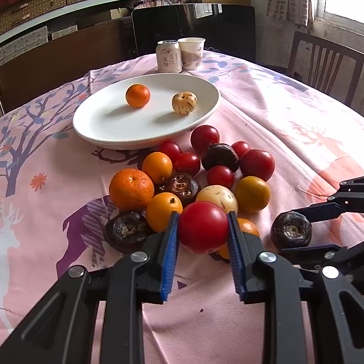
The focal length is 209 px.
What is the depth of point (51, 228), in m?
0.188
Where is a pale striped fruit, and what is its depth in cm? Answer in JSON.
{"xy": [183, 102], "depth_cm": 31.3}
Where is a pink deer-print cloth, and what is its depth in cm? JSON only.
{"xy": [307, 134], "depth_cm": 31.0}
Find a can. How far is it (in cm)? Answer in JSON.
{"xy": [167, 56], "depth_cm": 45.9}
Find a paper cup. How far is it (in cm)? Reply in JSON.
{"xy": [191, 53], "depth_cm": 48.3}
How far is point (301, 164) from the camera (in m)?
0.255
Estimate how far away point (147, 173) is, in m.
0.221
